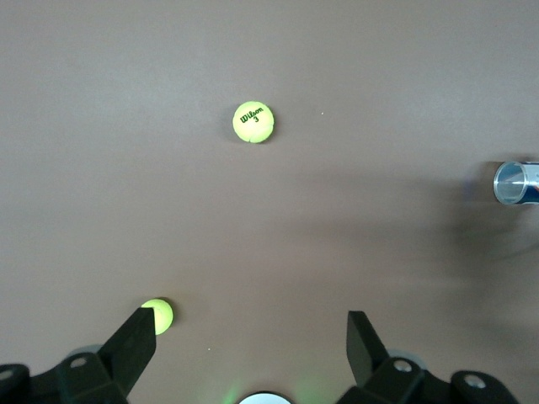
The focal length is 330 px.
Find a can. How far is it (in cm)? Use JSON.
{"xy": [517, 177], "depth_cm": 55.7}
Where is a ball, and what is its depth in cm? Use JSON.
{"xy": [253, 121], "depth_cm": 52.7}
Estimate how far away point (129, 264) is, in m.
0.649
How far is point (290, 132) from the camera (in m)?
0.591
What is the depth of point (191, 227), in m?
0.631
